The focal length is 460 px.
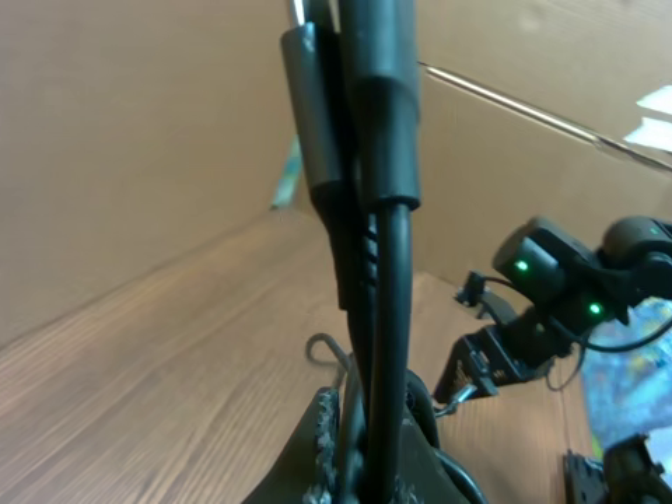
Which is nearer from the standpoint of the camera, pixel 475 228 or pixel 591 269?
pixel 591 269

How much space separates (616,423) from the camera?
3.589 ft

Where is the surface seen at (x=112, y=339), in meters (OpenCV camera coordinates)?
(-0.308, 0.121, 0.652)

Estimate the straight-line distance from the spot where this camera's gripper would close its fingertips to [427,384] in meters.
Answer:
0.71

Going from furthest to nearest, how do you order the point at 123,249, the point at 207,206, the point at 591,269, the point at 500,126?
the point at 500,126 > the point at 207,206 > the point at 123,249 > the point at 591,269

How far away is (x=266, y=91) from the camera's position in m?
0.89

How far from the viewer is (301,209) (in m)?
1.22

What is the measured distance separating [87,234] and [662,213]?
3.442 feet

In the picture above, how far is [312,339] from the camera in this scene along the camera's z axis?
774mm

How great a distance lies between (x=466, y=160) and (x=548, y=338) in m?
0.63

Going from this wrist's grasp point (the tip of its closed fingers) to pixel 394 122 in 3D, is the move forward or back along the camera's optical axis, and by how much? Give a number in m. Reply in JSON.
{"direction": "back", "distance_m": 0.025}

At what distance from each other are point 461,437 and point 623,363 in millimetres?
613

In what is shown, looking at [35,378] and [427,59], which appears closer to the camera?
[35,378]

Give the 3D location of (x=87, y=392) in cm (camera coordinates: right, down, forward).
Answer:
(-29.8, 17.0, 56.9)

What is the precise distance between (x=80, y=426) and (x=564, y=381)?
84.4 centimetres

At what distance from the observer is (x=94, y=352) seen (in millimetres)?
625

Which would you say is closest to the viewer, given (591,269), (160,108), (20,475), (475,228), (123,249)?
(591,269)

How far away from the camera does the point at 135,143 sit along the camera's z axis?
25.17 inches

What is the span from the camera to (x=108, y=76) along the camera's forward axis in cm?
55.1

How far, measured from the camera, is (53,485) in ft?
1.54

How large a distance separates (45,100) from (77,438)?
0.36 metres

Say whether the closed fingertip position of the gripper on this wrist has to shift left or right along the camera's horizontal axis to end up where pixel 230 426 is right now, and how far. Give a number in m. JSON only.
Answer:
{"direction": "left", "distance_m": 0.138}

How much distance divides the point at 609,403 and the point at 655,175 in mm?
576

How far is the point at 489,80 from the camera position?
934mm

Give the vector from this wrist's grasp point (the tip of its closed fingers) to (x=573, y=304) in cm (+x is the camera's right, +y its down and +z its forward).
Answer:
(22.8, 1.8, 33.7)

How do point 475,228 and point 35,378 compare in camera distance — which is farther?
point 475,228

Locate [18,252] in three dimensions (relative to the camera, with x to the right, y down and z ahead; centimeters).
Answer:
(-36.5, 0.1, 55.1)
